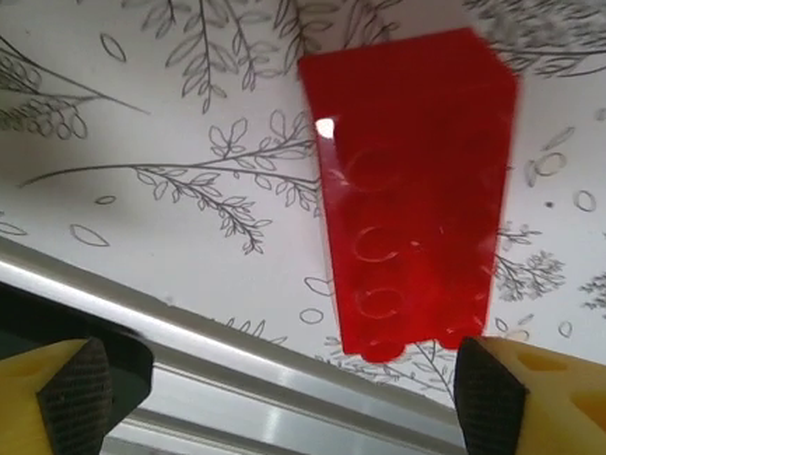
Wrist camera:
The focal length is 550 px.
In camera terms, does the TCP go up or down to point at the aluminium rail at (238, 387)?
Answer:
down
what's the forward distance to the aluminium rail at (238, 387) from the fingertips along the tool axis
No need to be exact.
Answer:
4cm
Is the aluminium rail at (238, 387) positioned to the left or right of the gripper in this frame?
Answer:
left
